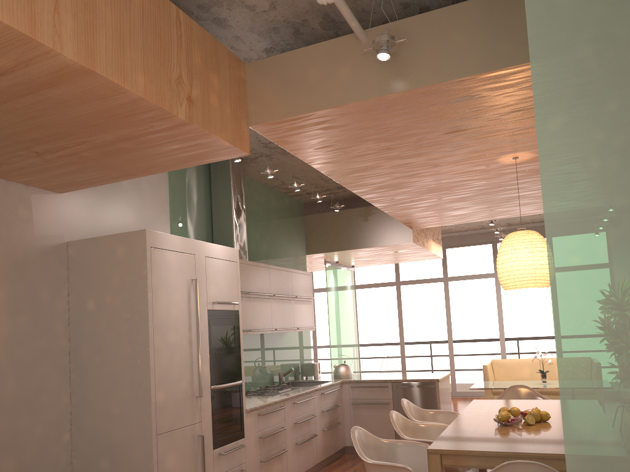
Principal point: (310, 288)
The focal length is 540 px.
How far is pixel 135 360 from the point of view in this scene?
3.64 m

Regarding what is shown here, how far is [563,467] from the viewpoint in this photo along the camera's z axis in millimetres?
2886

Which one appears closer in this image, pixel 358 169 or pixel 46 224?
pixel 46 224

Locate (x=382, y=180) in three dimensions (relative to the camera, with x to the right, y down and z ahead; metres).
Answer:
(0.62, -0.94, 4.68)

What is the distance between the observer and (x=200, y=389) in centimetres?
400

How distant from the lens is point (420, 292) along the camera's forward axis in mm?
11548

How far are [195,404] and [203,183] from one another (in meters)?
2.51

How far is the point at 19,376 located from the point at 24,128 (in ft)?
5.41

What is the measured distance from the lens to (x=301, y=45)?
3.55m

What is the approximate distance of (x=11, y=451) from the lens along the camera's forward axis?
3.41 meters

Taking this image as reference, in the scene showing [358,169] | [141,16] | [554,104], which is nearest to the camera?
[554,104]

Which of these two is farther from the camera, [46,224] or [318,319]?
[318,319]

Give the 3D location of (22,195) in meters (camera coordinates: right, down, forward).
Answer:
(-1.93, -0.63, 3.63)

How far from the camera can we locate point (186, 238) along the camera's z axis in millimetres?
4062

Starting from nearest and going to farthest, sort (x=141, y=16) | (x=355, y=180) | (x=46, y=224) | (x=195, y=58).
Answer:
(x=141, y=16) → (x=195, y=58) → (x=46, y=224) → (x=355, y=180)

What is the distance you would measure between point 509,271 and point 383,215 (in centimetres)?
346

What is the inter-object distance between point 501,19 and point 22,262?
3.22 m

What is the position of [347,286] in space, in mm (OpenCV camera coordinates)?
(628, -45, 9401)

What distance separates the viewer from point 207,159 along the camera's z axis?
131 inches

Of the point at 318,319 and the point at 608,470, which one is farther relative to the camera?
the point at 318,319

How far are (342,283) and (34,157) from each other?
6.45 m

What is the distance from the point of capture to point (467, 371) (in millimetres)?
11080

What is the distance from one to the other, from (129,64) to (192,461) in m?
2.71
